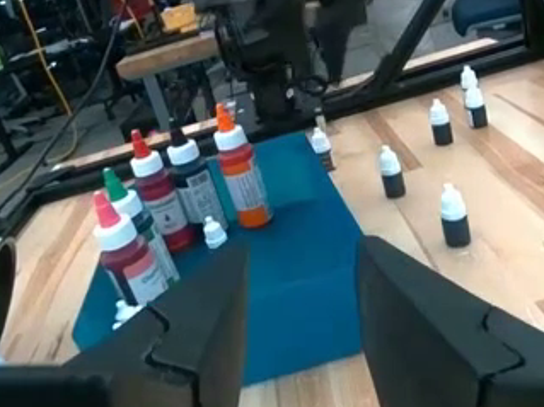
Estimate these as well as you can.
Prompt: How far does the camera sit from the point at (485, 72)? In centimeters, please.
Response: 74.3 cm

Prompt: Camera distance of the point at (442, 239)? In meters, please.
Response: 0.437 m

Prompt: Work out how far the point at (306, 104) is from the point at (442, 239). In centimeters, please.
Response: 36.6 cm

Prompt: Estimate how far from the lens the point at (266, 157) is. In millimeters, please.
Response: 549 mm

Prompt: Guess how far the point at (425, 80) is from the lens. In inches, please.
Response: 29.1 in

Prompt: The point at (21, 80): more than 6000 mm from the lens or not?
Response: No

